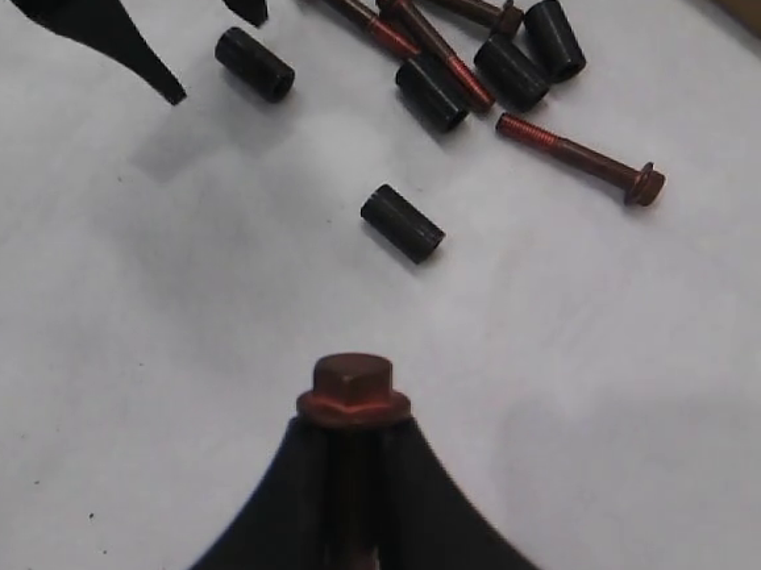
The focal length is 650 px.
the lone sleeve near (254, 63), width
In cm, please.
1.7 centimetres

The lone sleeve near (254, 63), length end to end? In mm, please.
37 millimetres

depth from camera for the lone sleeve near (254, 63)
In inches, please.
11.2 inches

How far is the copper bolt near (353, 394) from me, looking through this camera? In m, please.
0.104 metres

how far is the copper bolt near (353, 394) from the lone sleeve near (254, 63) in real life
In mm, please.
215 millimetres

